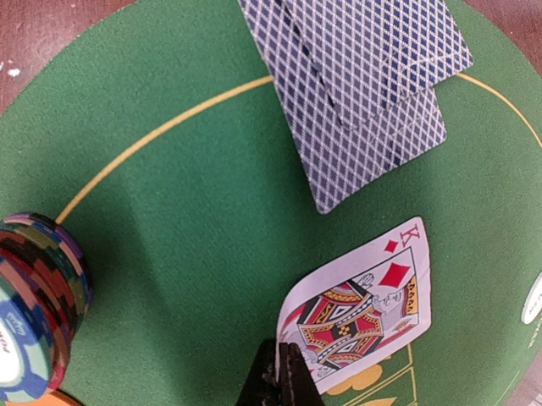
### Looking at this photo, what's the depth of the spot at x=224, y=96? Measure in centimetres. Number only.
7.2

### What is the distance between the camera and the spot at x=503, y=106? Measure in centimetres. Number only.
10.1

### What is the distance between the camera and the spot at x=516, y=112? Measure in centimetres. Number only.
10.5

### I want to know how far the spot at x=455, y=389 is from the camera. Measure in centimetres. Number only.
14.5

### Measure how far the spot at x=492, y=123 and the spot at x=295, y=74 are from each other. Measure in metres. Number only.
0.097

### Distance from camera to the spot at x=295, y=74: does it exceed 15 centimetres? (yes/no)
No.

